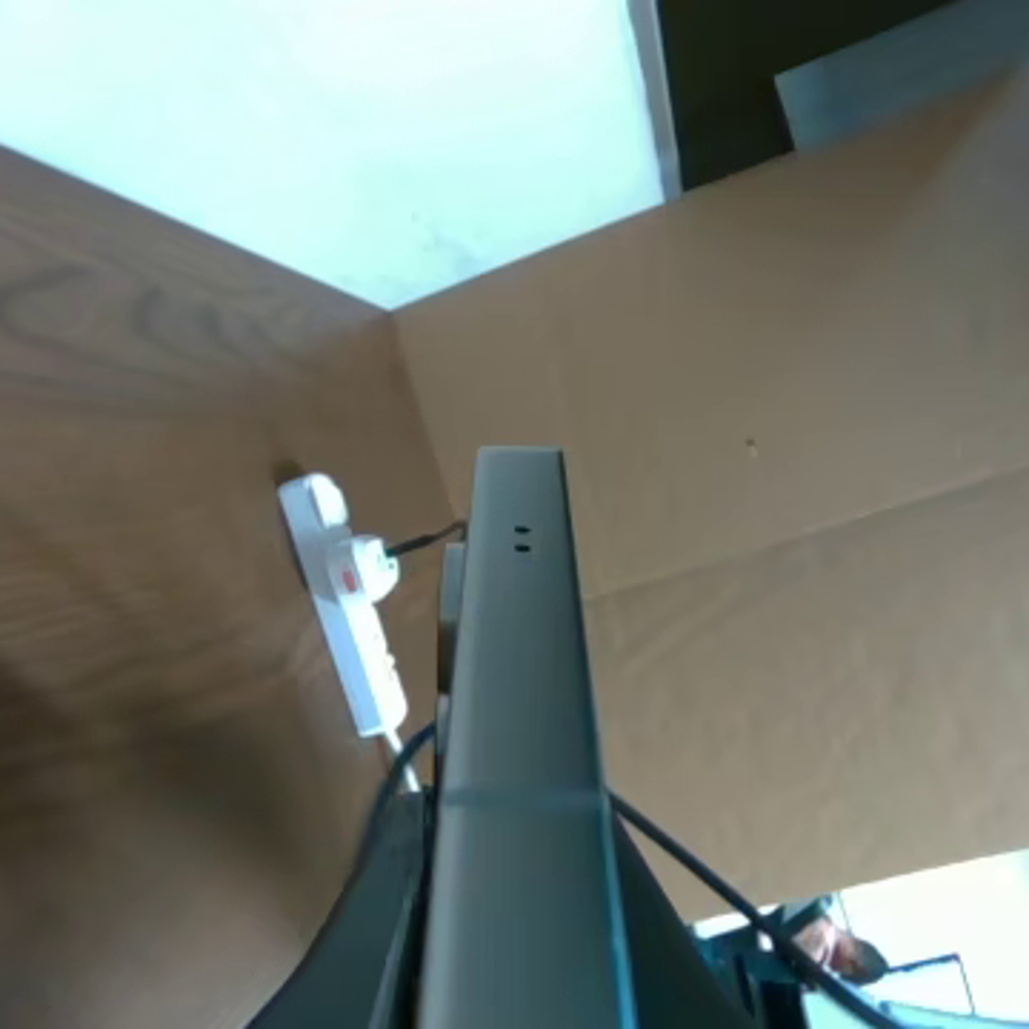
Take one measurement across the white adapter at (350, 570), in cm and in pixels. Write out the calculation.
Actual size ≈ 20.2 cm
Edges: (319, 476), (401, 720)
Size in pixels = √((401 − 319)² + (720 − 476)²) = 257 px
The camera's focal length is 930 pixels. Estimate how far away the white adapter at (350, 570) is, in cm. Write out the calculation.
Depth = focal length × actual size ÷ size in pixels = 930 × 20.2 ÷ 257 = 73.1 cm
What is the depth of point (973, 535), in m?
1.002
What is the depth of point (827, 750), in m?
1.040
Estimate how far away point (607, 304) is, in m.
1.070
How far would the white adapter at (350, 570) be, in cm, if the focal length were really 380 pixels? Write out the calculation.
Depth = focal length × actual size ÷ size in pixels = 380 × 20.2 ÷ 257 = 29.9 cm
